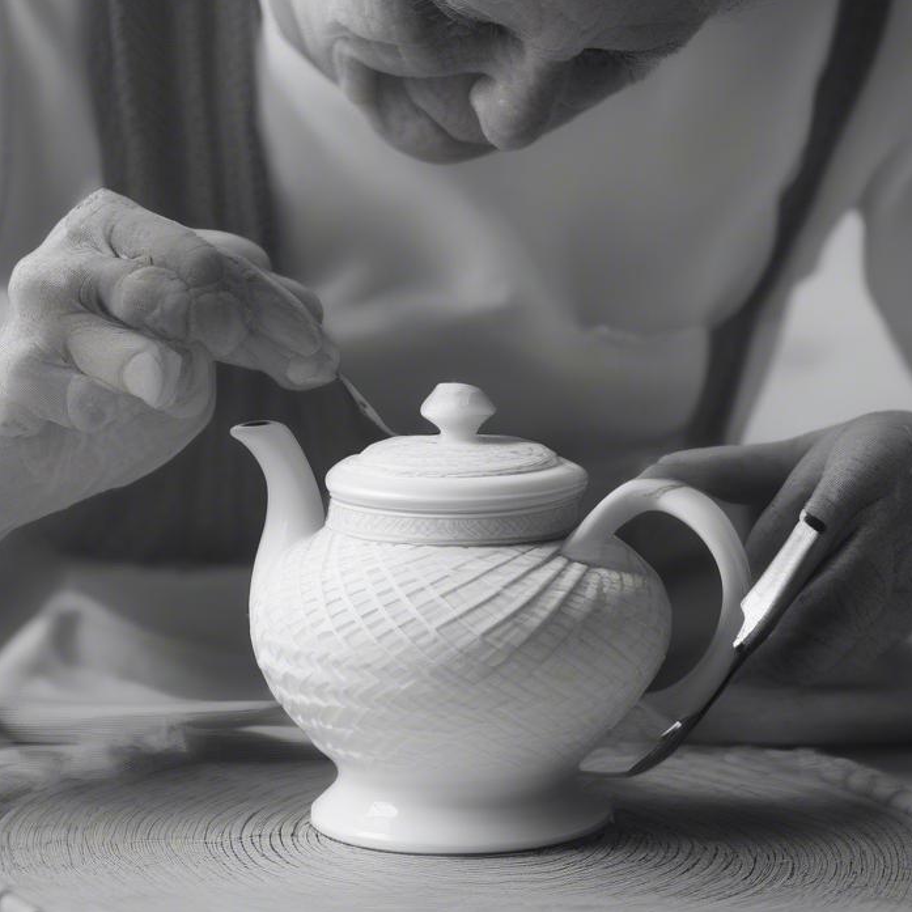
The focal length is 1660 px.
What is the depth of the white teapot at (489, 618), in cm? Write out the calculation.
Opposite edges: (248, 618), (742, 618)
Physical span ~ 22.9 cm
Apparent span = 742 - 248 = 494 px
Distance = focal length * physical span / apparent span = 1660 * 22.9 / 494 = 77.0 cm
